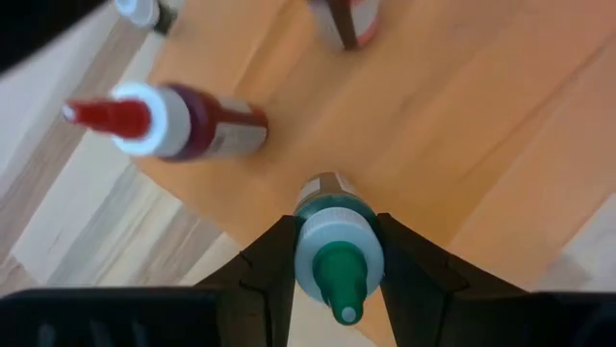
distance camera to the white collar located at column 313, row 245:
91 mm
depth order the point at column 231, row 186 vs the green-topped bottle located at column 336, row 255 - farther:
The point at column 231, row 186
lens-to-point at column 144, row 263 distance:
240 mm
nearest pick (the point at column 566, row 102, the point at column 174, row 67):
The point at column 566, row 102
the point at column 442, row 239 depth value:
190 mm
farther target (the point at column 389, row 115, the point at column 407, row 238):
The point at column 389, row 115
